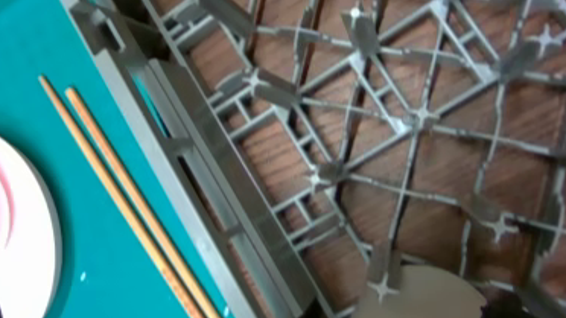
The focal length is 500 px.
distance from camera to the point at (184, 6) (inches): 12
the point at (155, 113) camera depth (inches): 10
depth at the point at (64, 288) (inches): 14
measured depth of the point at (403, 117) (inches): 11
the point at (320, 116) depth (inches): 12
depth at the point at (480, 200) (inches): 11
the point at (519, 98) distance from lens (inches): 11
